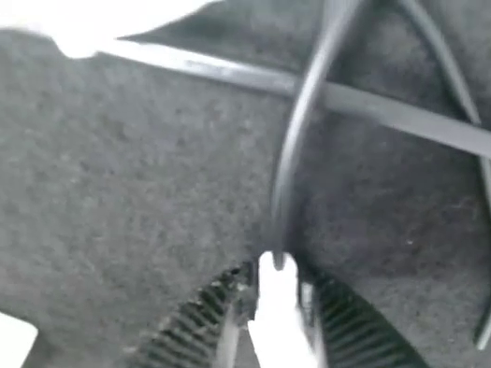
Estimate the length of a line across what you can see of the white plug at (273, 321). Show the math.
Physical size ~ 1.6 cm
Endpoints: (248, 327), (302, 315)
Size in pixels = sqrt((302 - 248)**2 + (327 - 315)**2) = 55 px
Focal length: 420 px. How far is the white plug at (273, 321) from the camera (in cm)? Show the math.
Depth = focal length * physical size / size in pixels = 420 * 1.6 / 55 = 12.2 cm
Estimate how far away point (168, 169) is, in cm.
10.2
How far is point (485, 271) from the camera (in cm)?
11.6
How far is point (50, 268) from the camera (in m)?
0.129
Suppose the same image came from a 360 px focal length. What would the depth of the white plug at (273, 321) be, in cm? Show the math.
Depth = focal length * physical size / size in pixels = 360 * 1.6 / 55 = 10.5 cm
